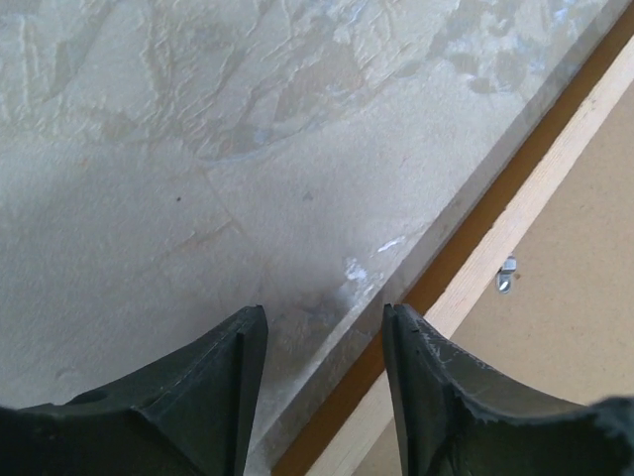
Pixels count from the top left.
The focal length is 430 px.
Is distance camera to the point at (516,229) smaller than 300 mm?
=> yes
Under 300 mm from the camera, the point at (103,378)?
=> yes
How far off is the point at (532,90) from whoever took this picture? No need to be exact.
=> 191 mm or so.
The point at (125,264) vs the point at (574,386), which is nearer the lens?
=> The point at (125,264) is closer to the camera.
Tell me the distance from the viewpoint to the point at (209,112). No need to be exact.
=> The camera is 147 mm from the point at (209,112).
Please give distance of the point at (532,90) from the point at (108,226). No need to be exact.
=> Around 186 mm, point to point.
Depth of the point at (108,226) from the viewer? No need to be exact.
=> 139 mm or so.
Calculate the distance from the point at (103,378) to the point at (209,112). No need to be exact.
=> Approximately 93 mm.
